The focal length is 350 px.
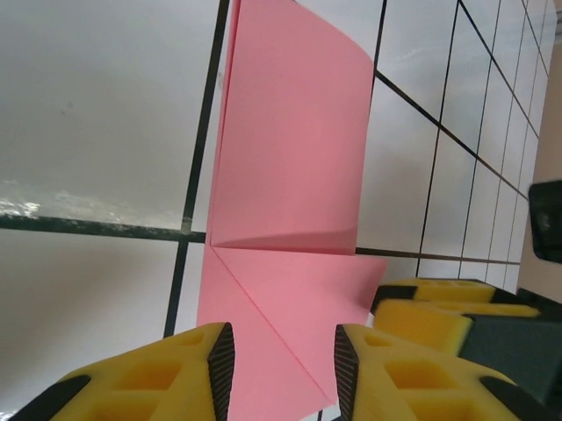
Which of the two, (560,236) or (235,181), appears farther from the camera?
(560,236)

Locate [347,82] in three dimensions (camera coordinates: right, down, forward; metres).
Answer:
(0.034, -0.066, 0.175)

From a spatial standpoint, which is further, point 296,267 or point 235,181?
point 296,267

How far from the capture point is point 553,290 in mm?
556

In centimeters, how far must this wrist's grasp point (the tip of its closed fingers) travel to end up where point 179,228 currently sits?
5.1

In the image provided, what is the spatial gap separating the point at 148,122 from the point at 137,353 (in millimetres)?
67

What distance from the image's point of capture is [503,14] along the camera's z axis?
34.9 cm

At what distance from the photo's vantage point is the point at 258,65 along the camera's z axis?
0.13 metres

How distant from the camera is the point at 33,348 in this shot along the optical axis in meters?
0.09

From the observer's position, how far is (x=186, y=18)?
0.11 m

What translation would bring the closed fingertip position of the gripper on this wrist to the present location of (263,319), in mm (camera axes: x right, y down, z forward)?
(-8, 12, 57)

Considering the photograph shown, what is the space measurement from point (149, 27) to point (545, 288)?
684mm

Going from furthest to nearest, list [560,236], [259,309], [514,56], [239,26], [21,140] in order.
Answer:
[514,56], [560,236], [259,309], [239,26], [21,140]

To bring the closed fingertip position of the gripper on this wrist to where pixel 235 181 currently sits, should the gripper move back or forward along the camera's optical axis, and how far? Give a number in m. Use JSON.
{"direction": "forward", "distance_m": 0.038}

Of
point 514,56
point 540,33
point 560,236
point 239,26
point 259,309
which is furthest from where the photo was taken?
point 540,33

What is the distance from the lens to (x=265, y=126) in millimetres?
140

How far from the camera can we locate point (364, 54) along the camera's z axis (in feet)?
0.60

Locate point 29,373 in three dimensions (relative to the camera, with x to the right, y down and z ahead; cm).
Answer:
(-6.6, 4.2, 9.1)

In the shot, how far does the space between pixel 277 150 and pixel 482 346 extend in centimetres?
11.0

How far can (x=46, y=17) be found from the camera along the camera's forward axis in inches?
3.36

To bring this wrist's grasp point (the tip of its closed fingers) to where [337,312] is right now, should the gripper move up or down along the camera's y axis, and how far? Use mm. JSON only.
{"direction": "down", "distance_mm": 21}

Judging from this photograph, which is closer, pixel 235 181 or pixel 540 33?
pixel 235 181

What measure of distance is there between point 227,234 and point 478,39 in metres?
0.31

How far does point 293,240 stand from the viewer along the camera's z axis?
0.16 meters

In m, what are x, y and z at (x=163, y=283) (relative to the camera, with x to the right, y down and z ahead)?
(-0.039, 0.024, 0.115)

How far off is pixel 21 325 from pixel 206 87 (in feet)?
0.29

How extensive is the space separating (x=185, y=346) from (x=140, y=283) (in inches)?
1.63
